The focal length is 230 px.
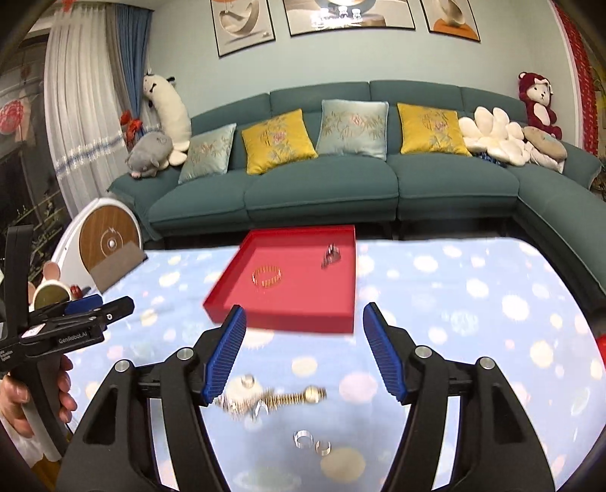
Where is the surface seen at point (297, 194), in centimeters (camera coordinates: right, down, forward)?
(-2.4, -22.2, 100.4)

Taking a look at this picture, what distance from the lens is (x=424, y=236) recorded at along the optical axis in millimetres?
1137

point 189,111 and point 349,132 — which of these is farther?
point 189,111

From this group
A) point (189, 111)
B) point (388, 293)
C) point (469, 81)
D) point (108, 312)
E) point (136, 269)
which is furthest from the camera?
point (189, 111)

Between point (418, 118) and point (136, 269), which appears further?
point (418, 118)

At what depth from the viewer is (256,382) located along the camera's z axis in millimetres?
272

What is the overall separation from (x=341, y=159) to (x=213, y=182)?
728 millimetres

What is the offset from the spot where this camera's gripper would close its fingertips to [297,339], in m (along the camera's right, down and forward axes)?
(-0.010, 0.103, 0.199)

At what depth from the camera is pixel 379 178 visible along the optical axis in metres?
0.948

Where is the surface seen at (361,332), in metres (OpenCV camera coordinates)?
(0.085, 0.128, 0.318)

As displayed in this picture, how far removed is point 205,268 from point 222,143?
1.159 metres

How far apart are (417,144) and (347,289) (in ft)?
3.631

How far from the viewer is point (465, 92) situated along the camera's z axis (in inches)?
43.29

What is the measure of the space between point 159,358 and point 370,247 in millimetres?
473

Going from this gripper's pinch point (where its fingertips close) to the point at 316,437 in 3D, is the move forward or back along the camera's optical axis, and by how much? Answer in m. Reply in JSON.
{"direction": "forward", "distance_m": 0.068}

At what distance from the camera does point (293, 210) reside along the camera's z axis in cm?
102.6

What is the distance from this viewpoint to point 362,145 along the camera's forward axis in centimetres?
119.5

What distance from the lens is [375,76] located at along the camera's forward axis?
4.188 feet

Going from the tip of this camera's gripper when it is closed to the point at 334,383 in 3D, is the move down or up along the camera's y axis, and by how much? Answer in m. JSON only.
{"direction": "down", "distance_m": 0.139}

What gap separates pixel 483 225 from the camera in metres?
1.118

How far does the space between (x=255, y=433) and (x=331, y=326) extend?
18.1 cm

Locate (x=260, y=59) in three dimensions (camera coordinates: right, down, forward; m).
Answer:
(-0.327, -1.416, 1.335)

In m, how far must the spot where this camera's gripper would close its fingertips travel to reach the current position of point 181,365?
0.078

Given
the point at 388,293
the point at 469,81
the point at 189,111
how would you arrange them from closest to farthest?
the point at 388,293 → the point at 469,81 → the point at 189,111

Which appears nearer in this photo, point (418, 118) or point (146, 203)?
point (418, 118)

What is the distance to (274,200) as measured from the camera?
103.1 cm

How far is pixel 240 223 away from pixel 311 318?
0.924 m
